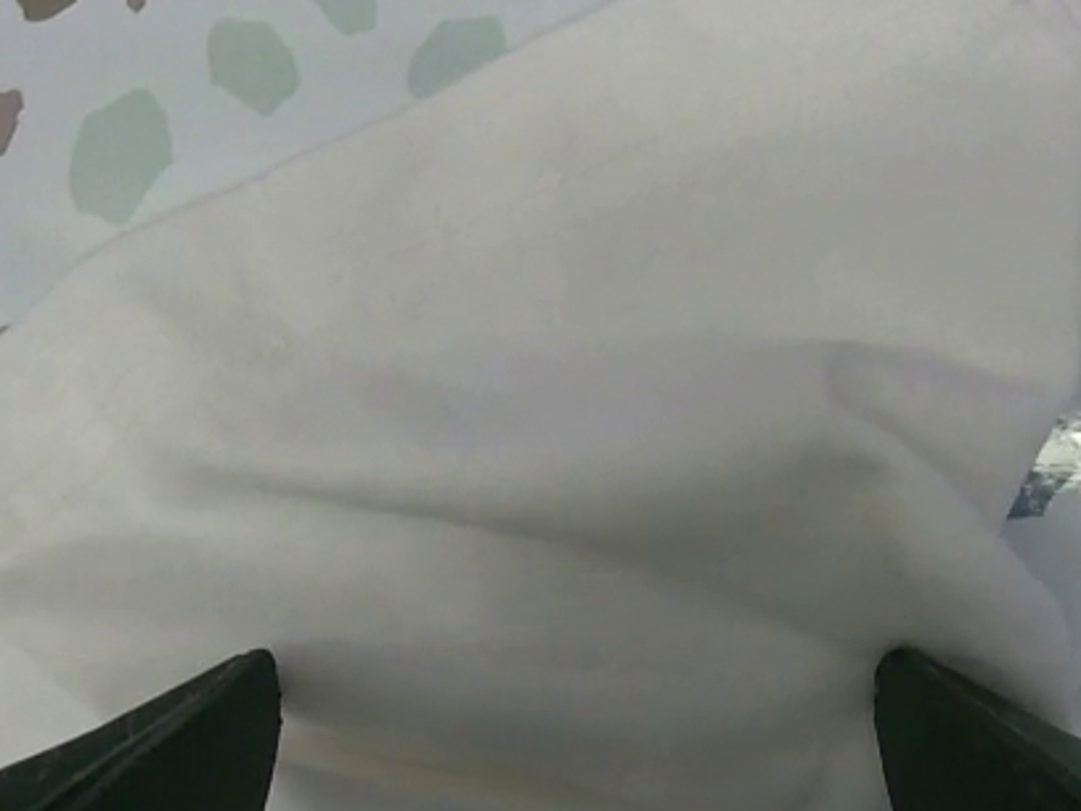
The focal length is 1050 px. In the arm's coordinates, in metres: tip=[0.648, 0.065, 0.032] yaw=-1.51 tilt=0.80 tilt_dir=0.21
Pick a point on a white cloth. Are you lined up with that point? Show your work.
White cloth: pixel (608, 398)
Where the gripper would land if it went straight down: (578, 677)
Gap right in the picture ~ 0.003 m
Gap up in the picture ~ 0.040 m
Picture right, in the arm's axes = (cos(yaw), sin(yaw)) = (cos(-1.51), sin(-1.51)) = (0.061, -0.998)
Picture up, in the arm's axes = (-sin(yaw), cos(yaw)) = (0.998, 0.061)
Move = gap right * picture right + gap up * picture up = 0.003 * (0.061, -0.998) + 0.040 * (0.998, 0.061) = (0.040, -0.001) m
Target = tip + move = (0.648, 0.065) + (0.040, -0.001) = (0.688, 0.064) m
Distance to move = sqrt(0.040**2 + (-0.001)**2) = 0.040 m
Lined up (within 0.02 m)? 0.040 >= 0.02, so no
